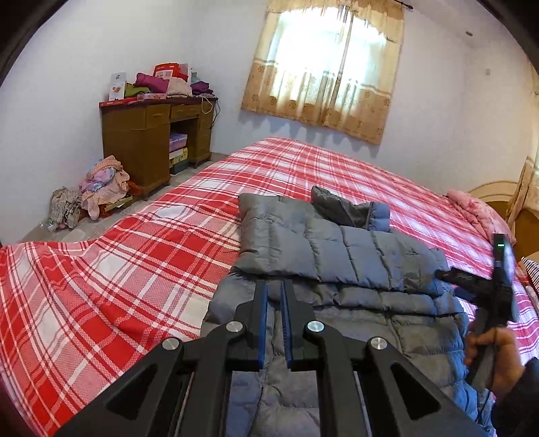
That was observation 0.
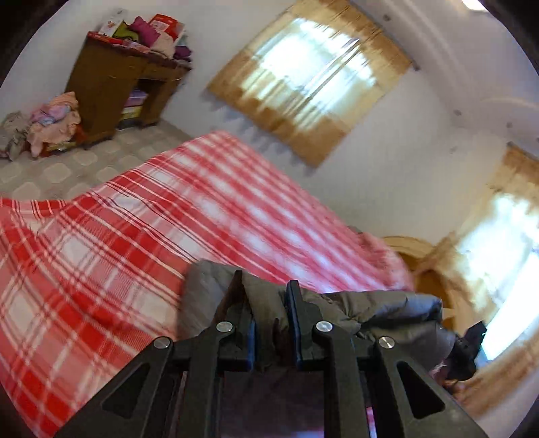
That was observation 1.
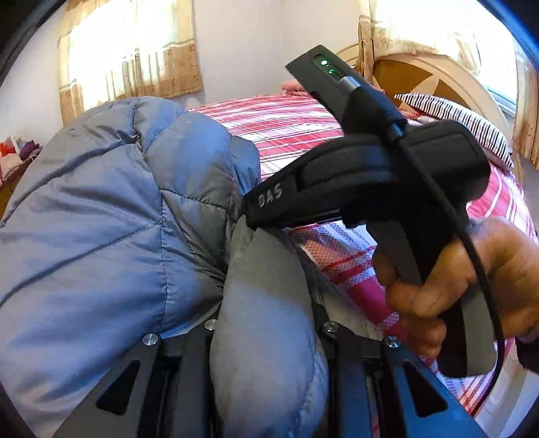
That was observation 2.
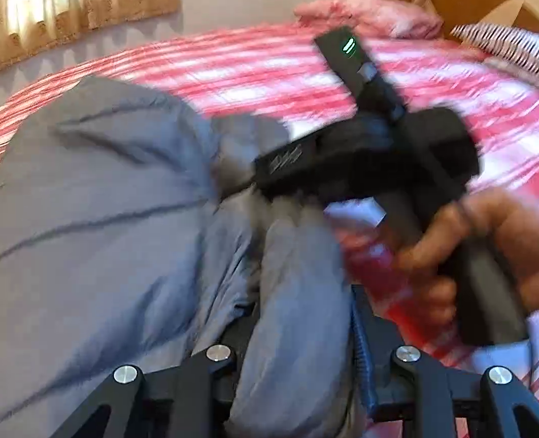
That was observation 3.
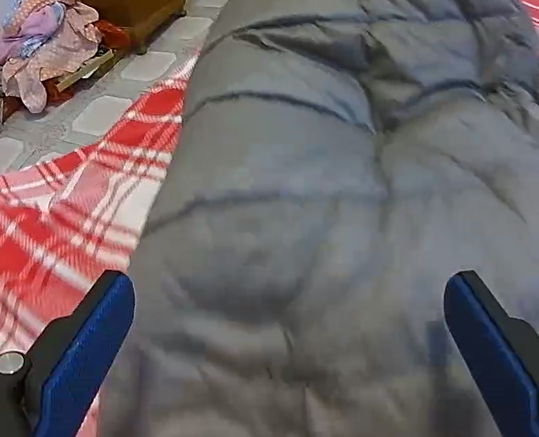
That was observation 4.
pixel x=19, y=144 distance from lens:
119.4 centimeters
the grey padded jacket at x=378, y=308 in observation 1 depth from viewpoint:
13.3 centimeters
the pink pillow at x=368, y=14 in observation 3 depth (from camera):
94.3 centimeters
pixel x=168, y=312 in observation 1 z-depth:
25.3 centimeters
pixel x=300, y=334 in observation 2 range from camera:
6.6 centimeters
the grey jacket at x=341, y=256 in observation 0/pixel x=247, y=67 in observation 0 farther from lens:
pixel x=247, y=67 in observation 0
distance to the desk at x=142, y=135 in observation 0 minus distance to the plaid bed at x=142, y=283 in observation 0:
87.7 centimeters
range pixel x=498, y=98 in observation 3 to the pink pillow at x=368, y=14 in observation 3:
72.2 centimeters
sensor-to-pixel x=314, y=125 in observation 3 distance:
35.7 centimeters
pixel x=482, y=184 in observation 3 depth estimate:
26.3 centimeters
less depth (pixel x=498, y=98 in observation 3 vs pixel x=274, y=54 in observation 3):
pixel x=498, y=98 in observation 3
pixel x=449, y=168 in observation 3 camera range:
12.2 centimeters
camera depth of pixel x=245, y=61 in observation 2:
153.5 centimeters
